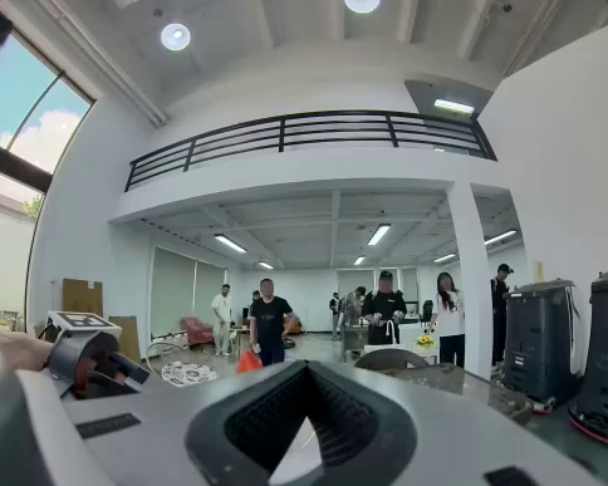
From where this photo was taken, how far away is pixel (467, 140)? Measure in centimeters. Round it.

I'd estimate 214cm.

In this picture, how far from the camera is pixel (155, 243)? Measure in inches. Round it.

138in from the camera.

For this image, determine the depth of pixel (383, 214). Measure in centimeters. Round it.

Roughly 332cm.

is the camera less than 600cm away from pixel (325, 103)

Yes.

